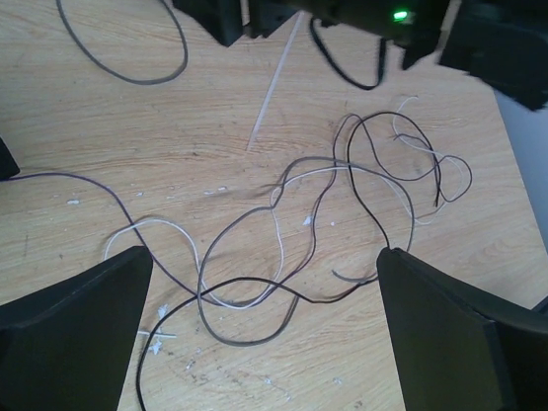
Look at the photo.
Of the spot at <58, 209> and the spot at <59, 304>, the camera is closer to the spot at <59, 304>.
From where the picture was taken, the spot at <252, 268> is about 37.2cm away.
The spot at <31, 259> is at a depth of 27.1cm.
